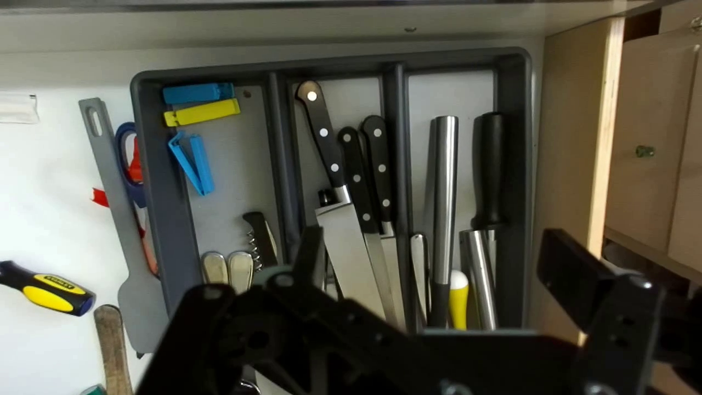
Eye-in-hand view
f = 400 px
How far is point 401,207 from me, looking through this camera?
roughly 38 centimeters

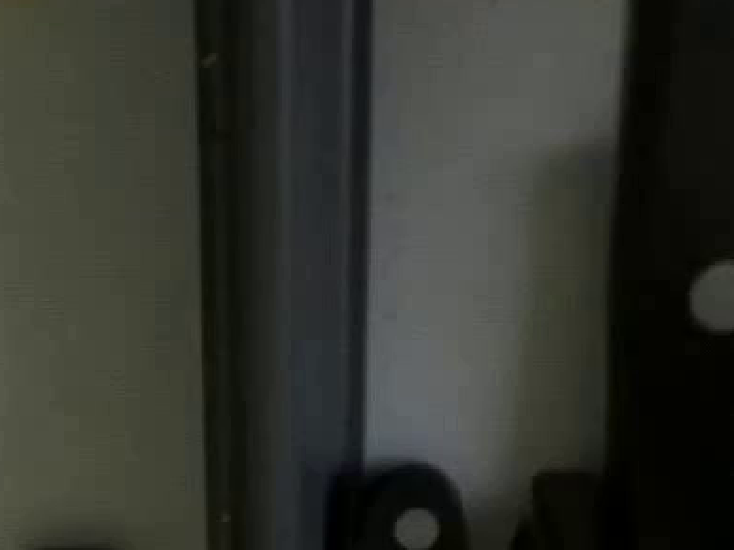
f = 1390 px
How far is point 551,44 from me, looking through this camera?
roughly 22 centimeters

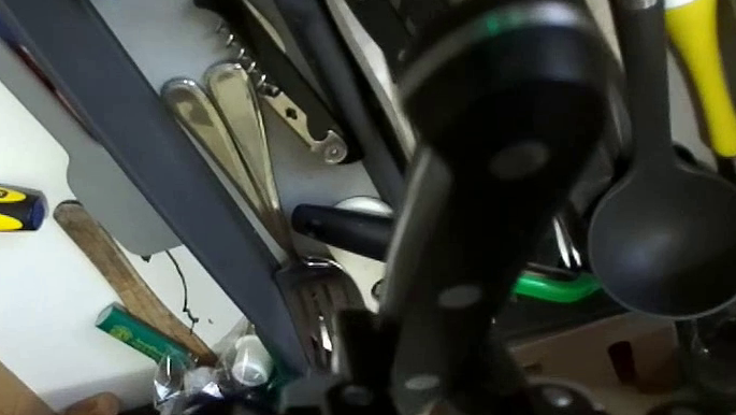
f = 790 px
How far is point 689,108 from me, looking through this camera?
roughly 44 centimeters

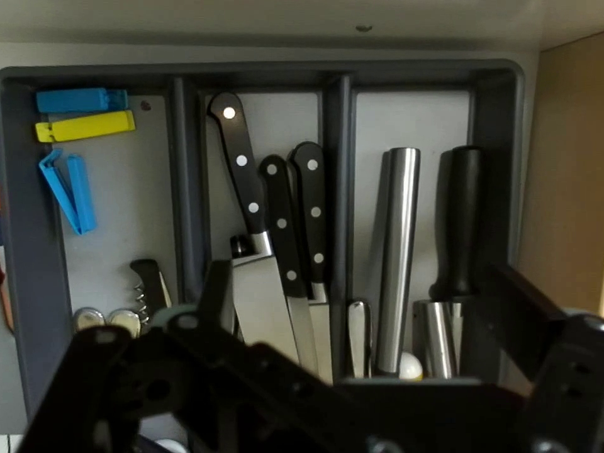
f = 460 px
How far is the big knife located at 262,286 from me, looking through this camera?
roughly 34 centimeters

